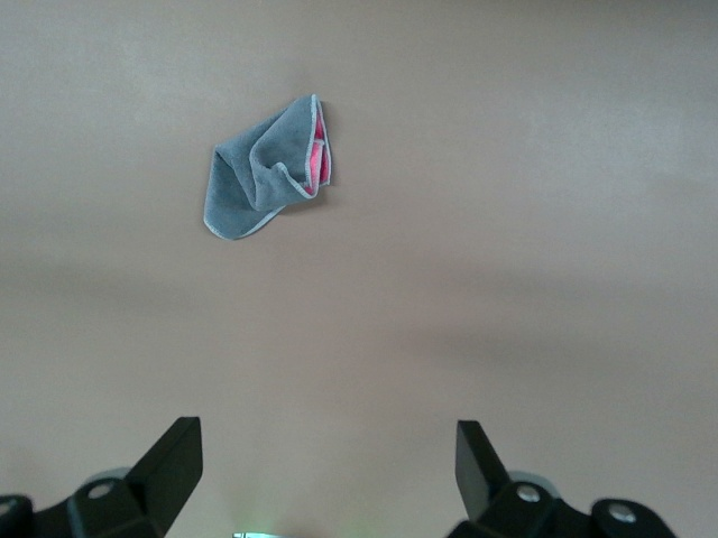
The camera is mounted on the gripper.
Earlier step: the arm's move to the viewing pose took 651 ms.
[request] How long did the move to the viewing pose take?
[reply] The move to the viewing pose took 651 ms.
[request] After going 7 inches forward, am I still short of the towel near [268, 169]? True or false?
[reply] True
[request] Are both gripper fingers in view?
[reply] Yes, both gripper fingers are in view.
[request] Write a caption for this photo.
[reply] A crumpled blue-grey and pink cloth lies on a plain pale surface in front of an open black gripper.
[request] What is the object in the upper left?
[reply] It is a folded or crumpled cloth, blue-grey with some pink showing.
